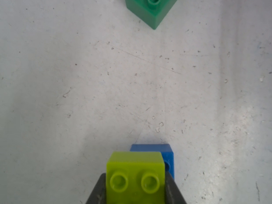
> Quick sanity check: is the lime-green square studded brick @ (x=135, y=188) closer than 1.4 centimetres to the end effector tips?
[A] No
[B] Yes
[A] No
